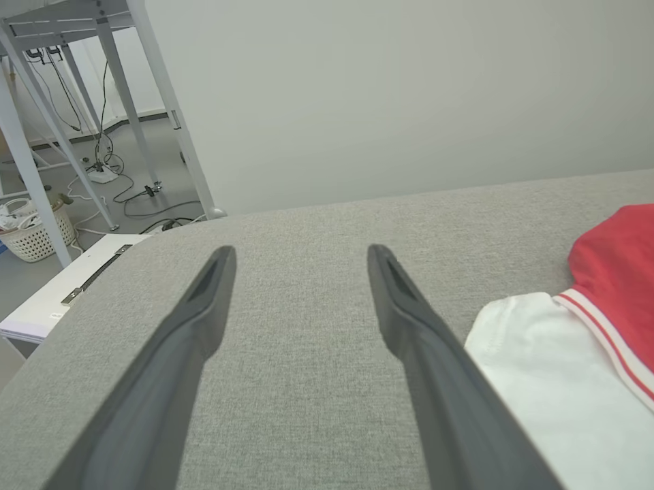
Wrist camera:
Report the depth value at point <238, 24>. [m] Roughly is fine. The range from the camera to point <238, 24> is 0.49 m.
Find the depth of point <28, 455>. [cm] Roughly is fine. Point <28, 455> lies at roughly 20 cm from the camera.
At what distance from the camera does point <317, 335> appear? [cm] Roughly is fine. Relative to the camera, point <317, 335> sits at a depth of 24 cm.
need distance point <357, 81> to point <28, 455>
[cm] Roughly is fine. The real-world distance between point <357, 81> and point <28, 455> is approximately 59 cm.
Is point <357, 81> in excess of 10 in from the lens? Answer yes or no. yes
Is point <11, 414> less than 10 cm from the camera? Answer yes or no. no
